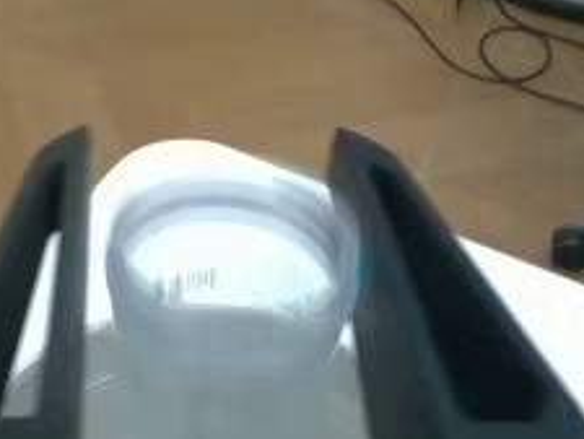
### How distant is the surface at <517, 105> from the surface at <292, 37>?
A. 0.41 metres B. 0.59 metres C. 0.29 metres
A

### How far off is the surface at <162, 84> from the surface at <375, 27>?
A. 0.30 metres B. 0.14 metres C. 0.45 metres D. 0.20 metres
C

### does the surface at <517, 105> exceed 3 metres in distance from the camera
A. Yes B. No
B

### Depth reading at the surface at <162, 84>?
A. 1.44 metres B. 5.08 metres C. 0.77 metres D. 2.70 metres
A

### camera to the surface at <185, 53> distance pls
A. 2.14 metres B. 1.51 metres C. 1.06 metres D. 0.75 metres
B

### What's the distance to the surface at <193, 115> from the camera position?
A. 1.39 metres B. 0.57 metres C. 0.89 metres D. 2.18 metres
A

### Give an estimate of the distance between the surface at <193, 115> and the surface at <382, 112>.
A. 0.32 metres B. 0.59 metres C. 1.08 metres D. 2.00 metres
A

### Work out how far the surface at <292, 37> is from the camera's viewpoint.
A. 1.58 metres B. 2.83 metres
A

